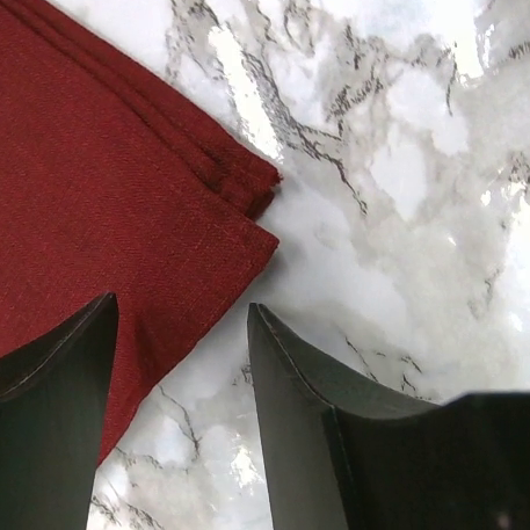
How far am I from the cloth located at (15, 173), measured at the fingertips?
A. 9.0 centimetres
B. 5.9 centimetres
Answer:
A.
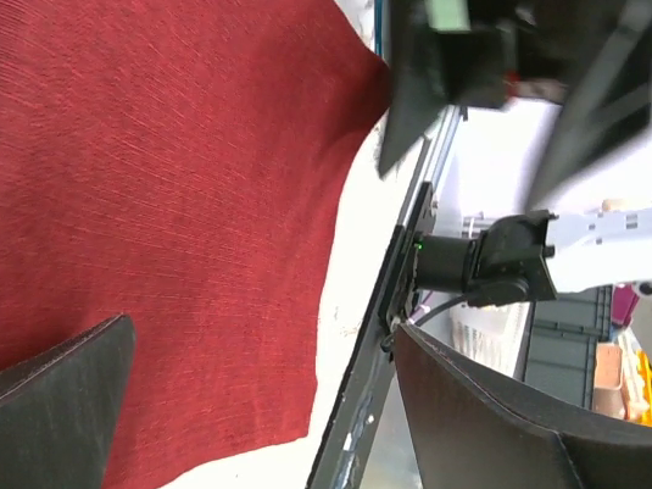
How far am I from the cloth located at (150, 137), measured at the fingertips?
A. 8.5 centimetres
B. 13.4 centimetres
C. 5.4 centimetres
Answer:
A.
